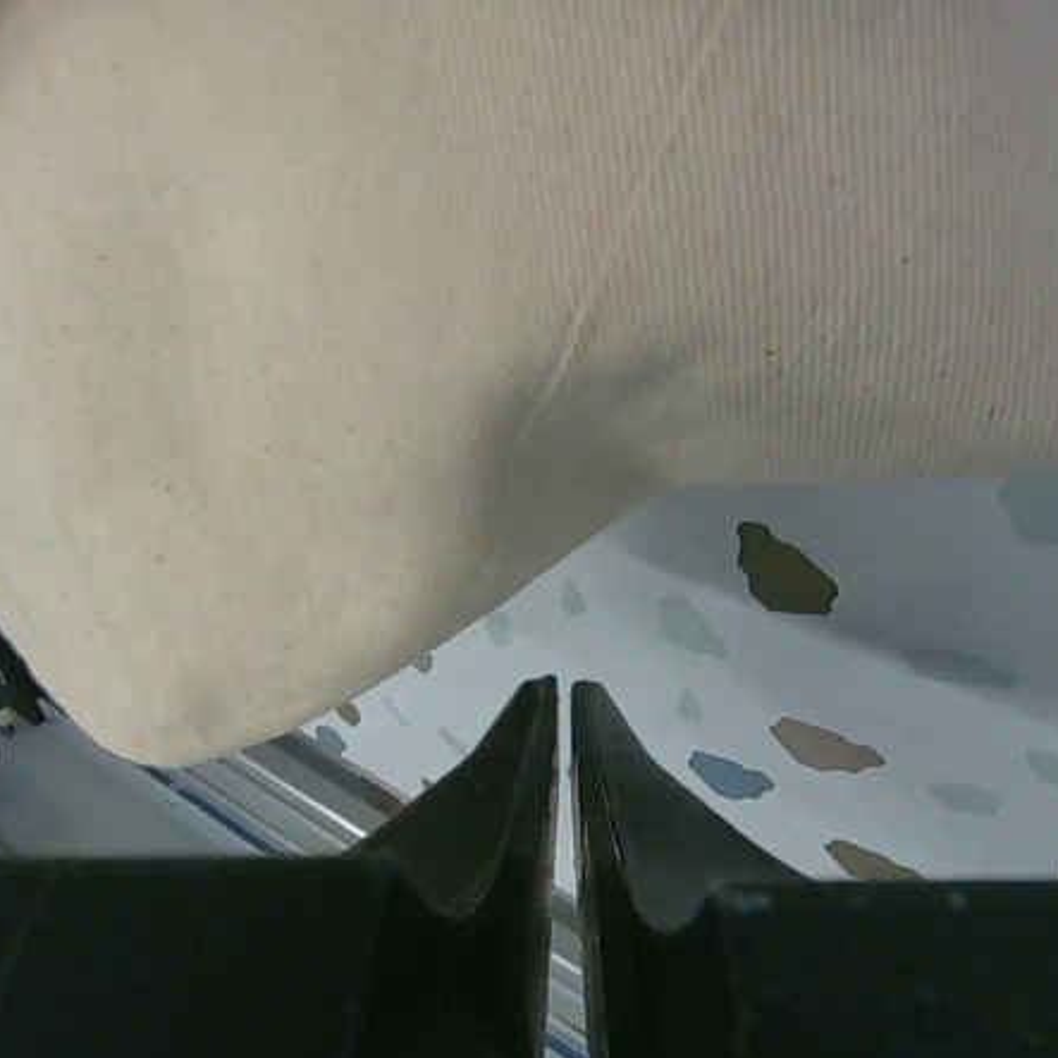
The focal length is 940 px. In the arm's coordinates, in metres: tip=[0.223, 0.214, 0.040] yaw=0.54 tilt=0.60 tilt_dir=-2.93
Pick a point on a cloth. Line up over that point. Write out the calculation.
Cloth: pixel (268, 323)
Where the gripper would land: (663, 588)
Offset right in the picture ≈ -0.010 m
Offset up in the picture ≈ 0.073 m
Picture right, in the arm's axes = (cos(yaw), sin(yaw)) = (cos(0.54), sin(0.54)) = (0.858, 0.514)
Picture up, in the arm's axes = (-sin(yaw), cos(yaw)) = (-0.514, 0.858)
Move = offset right · picture right + offset up · picture up = -0.010 · (0.858, 0.514) + 0.073 · (-0.514, 0.858) = (-0.046, 0.057) m
Goal = tip + move = (0.223, 0.214) + (-0.046, 0.057) = (0.177, 0.271) m
Distance to move = √((-0.046)² + 0.057²) = 0.073 m
Already lined up (within 0.02 m)? 0.073 ≥ 0.02, so no
